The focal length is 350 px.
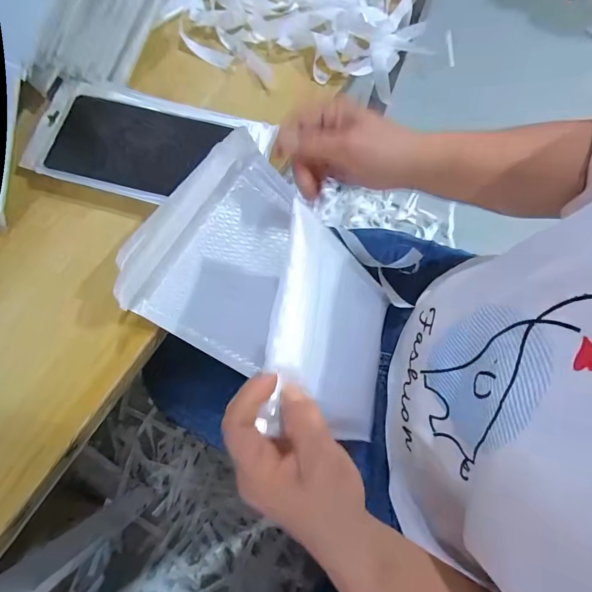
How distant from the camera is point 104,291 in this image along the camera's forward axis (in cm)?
36.0

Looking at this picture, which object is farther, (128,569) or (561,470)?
(128,569)

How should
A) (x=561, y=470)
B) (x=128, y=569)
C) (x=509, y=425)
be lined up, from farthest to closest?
(x=128, y=569), (x=509, y=425), (x=561, y=470)

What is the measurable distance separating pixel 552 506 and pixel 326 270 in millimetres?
212

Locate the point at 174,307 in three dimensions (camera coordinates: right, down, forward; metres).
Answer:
(-0.121, 0.012, 0.346)

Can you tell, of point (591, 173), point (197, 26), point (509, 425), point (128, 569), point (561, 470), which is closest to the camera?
point (561, 470)

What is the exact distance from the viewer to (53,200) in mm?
383

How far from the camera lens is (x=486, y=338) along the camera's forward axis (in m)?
0.261

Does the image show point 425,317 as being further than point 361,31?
No

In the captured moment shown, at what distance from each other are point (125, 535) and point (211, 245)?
884 millimetres

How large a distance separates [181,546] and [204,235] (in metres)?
0.903

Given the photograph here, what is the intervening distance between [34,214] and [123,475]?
75.1 centimetres

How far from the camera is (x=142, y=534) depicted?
2.844ft

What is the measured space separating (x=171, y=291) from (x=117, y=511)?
801 mm

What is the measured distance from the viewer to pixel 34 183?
1.263 feet

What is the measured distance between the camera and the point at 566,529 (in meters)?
0.176

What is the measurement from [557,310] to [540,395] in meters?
0.054

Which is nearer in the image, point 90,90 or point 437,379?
point 437,379

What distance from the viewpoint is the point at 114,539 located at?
84.5cm

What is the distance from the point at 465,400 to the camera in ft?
0.874

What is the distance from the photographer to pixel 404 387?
0.338 metres

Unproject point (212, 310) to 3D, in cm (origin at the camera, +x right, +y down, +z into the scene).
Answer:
(-8.8, 1.6, 36.2)

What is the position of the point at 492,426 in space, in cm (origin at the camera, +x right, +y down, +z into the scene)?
(12.7, 8.4, 22.5)
